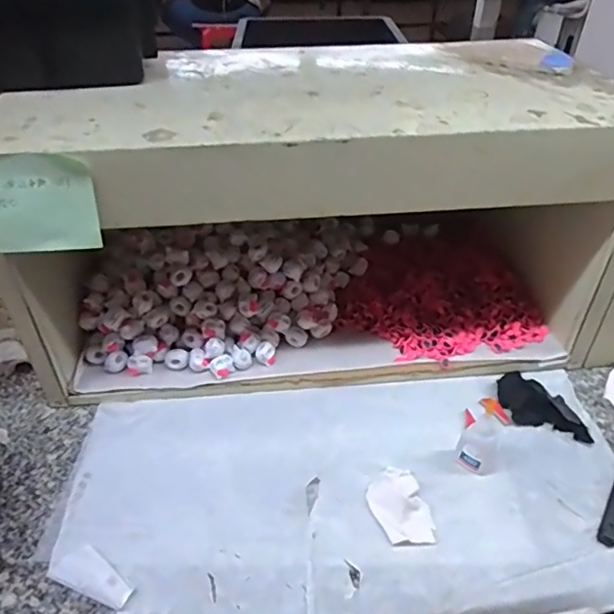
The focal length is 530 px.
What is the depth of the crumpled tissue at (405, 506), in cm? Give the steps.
Opposite edges: (387, 467), (422, 543)
Actual size ≈ 7.3 cm
Apparent size = √((422 − 387)² + (543 − 467)²) = 84 px
Depth = focal length × actual size / apparent size = 530 × 7.3 / 84 = 46.1 cm
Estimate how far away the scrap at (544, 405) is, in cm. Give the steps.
Opposite edges: (497, 390), (593, 440)
Actual size ≈ 11.1 cm
Apparent size = √((593 − 497)² + (440 − 390)²) = 108 px
Depth = focal length × actual size / apparent size = 530 × 11.1 / 108 = 54.5 cm
